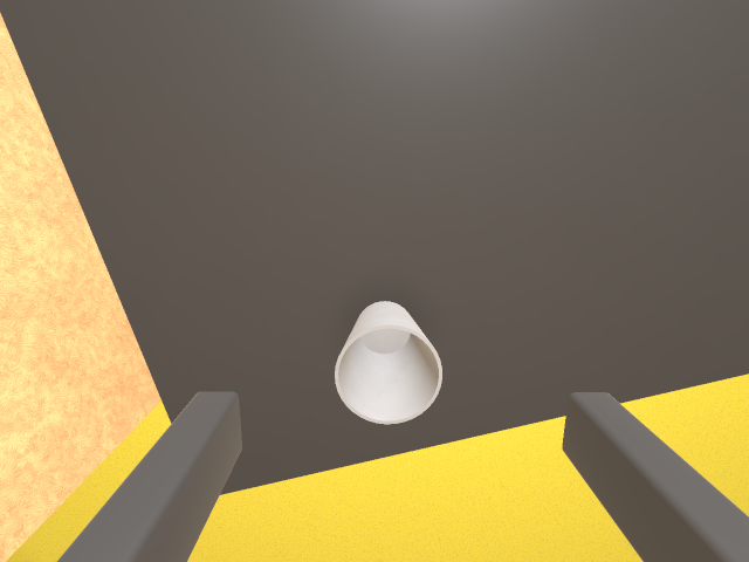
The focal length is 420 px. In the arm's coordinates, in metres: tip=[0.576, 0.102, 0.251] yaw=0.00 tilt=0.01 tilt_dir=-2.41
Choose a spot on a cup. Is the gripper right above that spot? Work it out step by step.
Cup: at (387, 367)
Going straight down, the gripper lands at: (381, 251)
Offset right in the picture ~ 0.007 m
Offset up in the picture ~ -0.114 m
Picture right, in the arm's axes = (cos(yaw), sin(yaw)) = (cos(0.00), sin(0.00)) = (1.000, 0.000)
Picture up, in the arm's axes = (-sin(yaw), cos(yaw)) = (0.000, 1.000)
Move = offset right * picture right + offset up * picture up = 0.007 * (1.000, 0.000) + (-0.114) * (0.000, 1.000) = (0.007, -0.114) m
Target = tip + move = (0.576, 0.102) + (0.007, -0.114) = (0.583, -0.012) m
Distance to move = sqrt(0.007**2 + (-0.114)**2) = 0.114 m
Lined up (within 0.02 m)? 0.114 >= 0.02, so no
